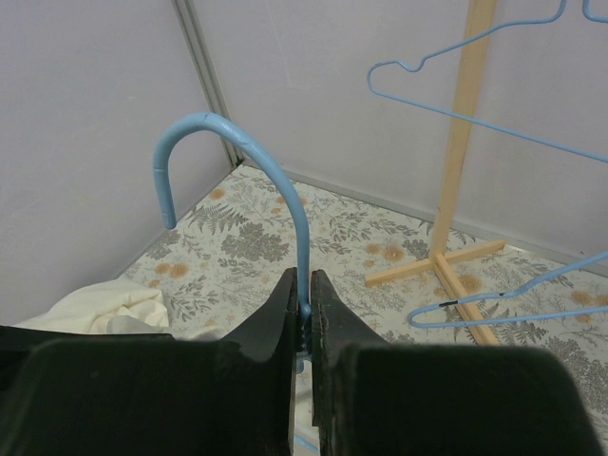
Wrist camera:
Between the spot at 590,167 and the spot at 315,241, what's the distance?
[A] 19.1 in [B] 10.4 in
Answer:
A
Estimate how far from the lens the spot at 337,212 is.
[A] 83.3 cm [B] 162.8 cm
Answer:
A
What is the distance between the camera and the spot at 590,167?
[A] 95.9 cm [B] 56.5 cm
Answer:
B
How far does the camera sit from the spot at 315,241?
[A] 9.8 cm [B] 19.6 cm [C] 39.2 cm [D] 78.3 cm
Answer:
D
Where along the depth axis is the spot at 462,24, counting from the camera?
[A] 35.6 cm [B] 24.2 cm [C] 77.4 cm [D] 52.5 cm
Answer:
D
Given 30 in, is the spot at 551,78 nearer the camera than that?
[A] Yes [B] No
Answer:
A
